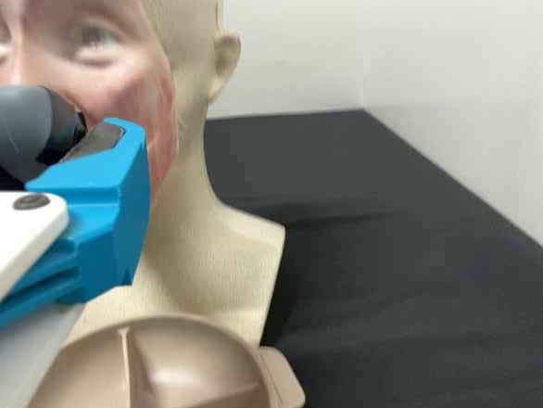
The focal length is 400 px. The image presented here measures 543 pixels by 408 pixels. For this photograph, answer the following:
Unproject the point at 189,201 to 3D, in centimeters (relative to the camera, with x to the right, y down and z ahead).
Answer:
(-6.5, -0.2, 31.6)

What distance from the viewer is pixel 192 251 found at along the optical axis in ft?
1.057

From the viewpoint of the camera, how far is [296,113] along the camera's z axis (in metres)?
0.951

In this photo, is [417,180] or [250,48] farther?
[250,48]

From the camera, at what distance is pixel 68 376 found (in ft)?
0.931

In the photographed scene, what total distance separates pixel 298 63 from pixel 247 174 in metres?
0.407

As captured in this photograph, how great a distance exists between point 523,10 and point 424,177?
240 millimetres

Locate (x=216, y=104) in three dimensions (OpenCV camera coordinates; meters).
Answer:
(-0.133, -0.240, 0.957)

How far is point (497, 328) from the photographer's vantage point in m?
0.341

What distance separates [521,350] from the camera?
32.0 centimetres

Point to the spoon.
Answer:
(21, 123)

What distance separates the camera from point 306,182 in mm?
609

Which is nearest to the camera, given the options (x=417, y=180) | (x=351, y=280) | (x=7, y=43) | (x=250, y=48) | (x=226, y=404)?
(x=7, y=43)

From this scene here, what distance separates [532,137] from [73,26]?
451 millimetres

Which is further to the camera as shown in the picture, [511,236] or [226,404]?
[511,236]

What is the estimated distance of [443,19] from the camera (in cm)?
59.6

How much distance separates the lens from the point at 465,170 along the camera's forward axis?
566 mm

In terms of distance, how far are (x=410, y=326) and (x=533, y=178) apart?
23.3cm
